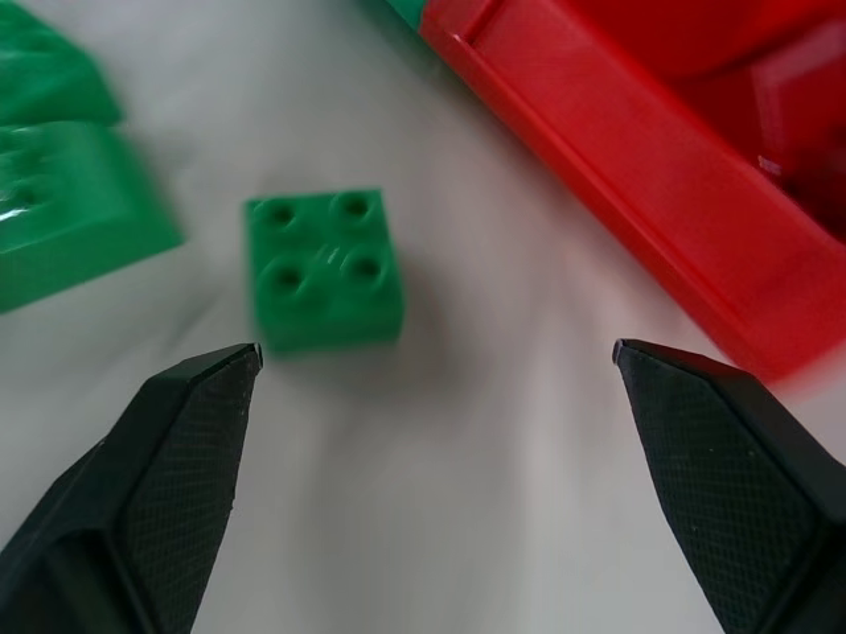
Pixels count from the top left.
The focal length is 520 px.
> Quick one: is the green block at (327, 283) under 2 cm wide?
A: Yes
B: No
B
